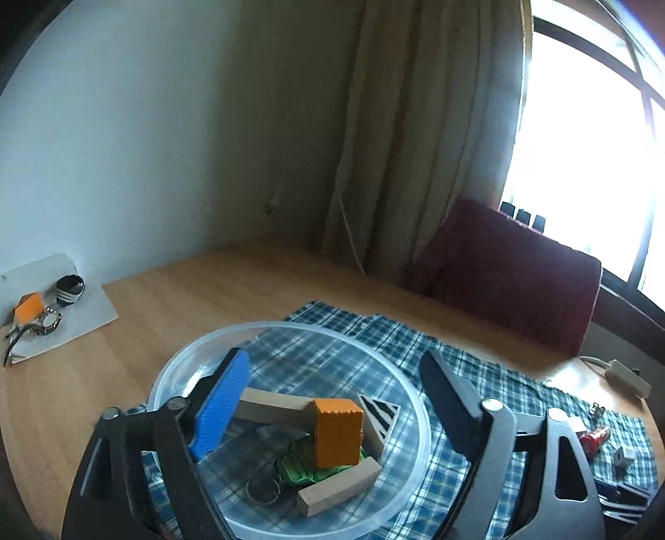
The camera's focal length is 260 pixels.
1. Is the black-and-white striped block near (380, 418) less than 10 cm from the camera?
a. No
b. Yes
a
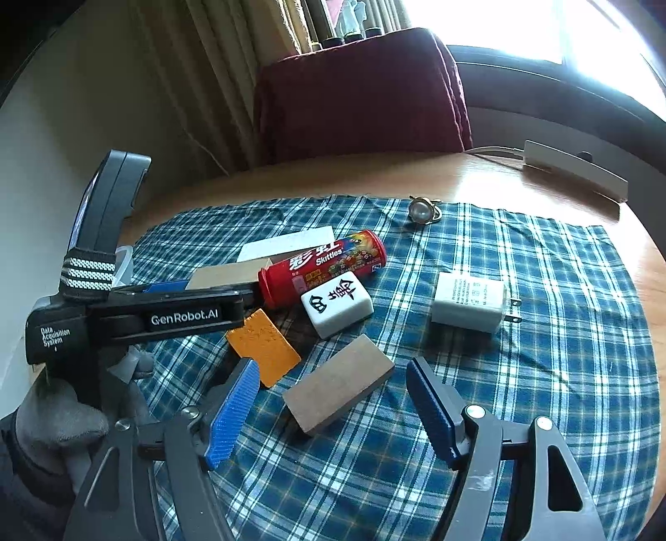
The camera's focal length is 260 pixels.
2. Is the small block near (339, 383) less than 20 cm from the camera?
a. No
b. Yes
b
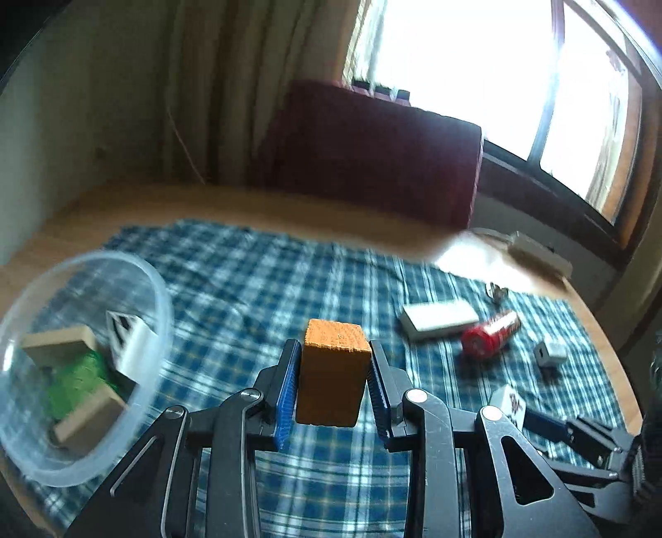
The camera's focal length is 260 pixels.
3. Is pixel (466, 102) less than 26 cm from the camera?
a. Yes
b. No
b
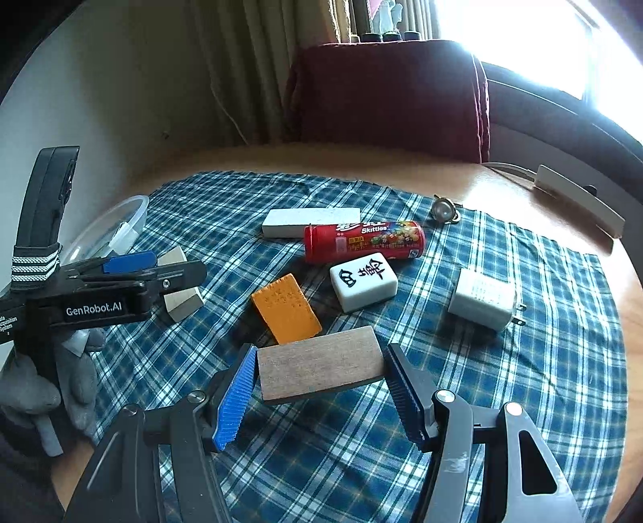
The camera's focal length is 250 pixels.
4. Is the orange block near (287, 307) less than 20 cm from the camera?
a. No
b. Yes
b
